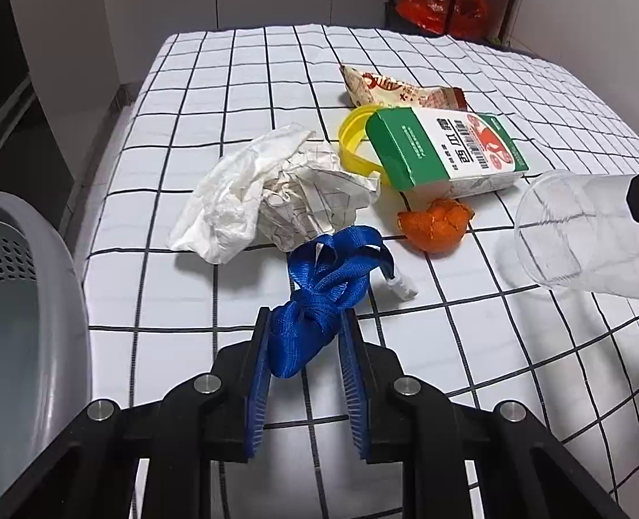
Say how far the spot at pixel x=413, y=132 is from the spot at pixel x=557, y=361. (Unit: millimetres) Leave out the unit.
153
depth from camera for the spot at pixel x=413, y=132
(Unit: millimetres) Leave out the unit.
179
Which sits further from the lens, the spot at pixel x=557, y=361 or the spot at pixel x=333, y=280?
spot at pixel x=557, y=361
Given the spot at pixel x=574, y=103 and the spot at pixel x=450, y=98, return the one closer to the camera.
spot at pixel x=450, y=98
What's the distance to the spot at pixel x=255, y=303 from the camera position in millimetres? Leave out the unit.
168
What's the 3D distance the spot at pixel x=333, y=280 to the spot at pixel x=299, y=208 in millimetres? Leave out the unit.
39
